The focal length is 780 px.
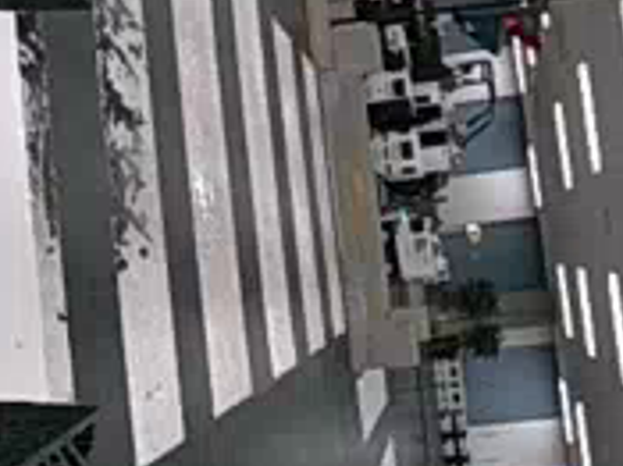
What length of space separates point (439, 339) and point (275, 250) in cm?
1030.5

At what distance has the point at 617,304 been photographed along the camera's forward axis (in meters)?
8.225

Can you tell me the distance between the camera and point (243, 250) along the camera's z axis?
381.2 centimetres

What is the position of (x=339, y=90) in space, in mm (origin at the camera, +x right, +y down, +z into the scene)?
(283, -1356, 7310)

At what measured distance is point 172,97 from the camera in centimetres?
310.4

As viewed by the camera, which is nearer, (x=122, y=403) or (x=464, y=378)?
(x=122, y=403)

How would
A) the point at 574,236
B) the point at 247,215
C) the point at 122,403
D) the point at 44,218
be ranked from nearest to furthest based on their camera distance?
1. the point at 44,218
2. the point at 122,403
3. the point at 247,215
4. the point at 574,236

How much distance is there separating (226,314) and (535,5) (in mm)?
4205

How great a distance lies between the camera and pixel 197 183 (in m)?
3.306

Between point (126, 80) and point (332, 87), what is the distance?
4.546 metres

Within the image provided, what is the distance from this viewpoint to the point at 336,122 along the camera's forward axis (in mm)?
7113

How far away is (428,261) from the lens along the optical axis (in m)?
9.413

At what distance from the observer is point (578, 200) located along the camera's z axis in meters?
9.846

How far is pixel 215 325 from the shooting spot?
3.299 metres

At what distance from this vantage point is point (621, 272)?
7827 millimetres

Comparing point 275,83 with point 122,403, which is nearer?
point 122,403

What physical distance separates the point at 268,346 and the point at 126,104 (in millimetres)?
1748

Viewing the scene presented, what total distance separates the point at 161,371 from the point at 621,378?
274.91 inches

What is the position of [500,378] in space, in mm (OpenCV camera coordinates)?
(3479, 2675, 14048)

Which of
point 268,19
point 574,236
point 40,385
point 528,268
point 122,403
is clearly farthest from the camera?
point 528,268

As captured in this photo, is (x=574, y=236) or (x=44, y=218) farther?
(x=574, y=236)

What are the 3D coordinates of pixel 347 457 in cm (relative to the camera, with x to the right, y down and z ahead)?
(27.8, 166.7, 582.0)

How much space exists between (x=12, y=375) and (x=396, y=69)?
29.451ft
